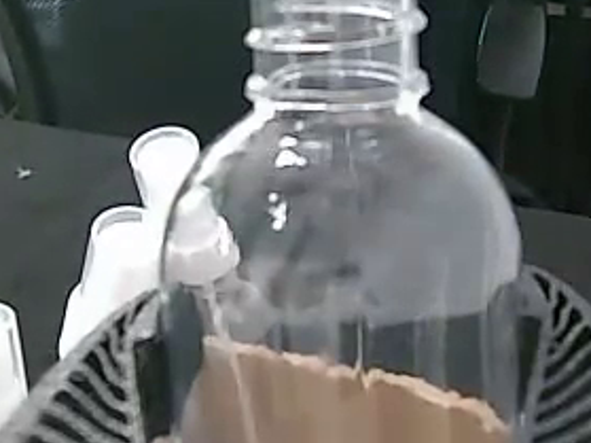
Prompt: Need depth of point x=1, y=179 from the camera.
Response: That's 53.0 cm.

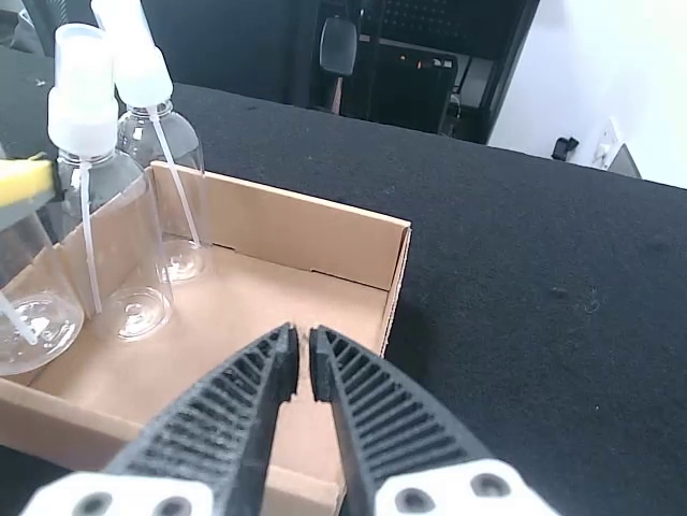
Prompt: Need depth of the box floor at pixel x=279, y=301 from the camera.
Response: That's 27.4 cm.

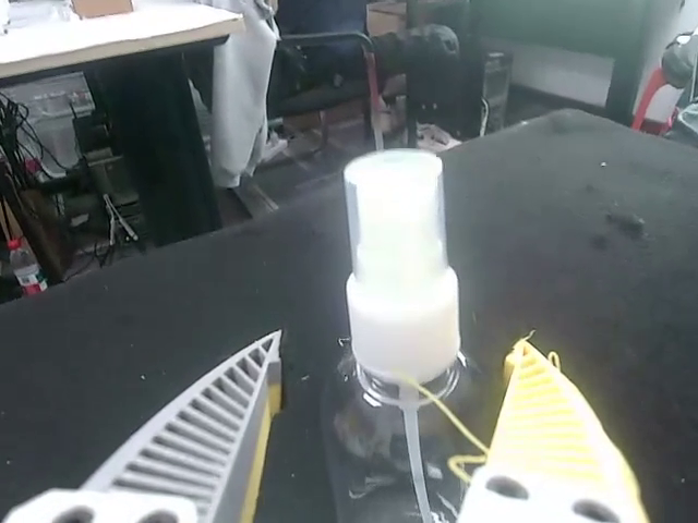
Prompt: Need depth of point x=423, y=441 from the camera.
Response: That's 10.5 cm.

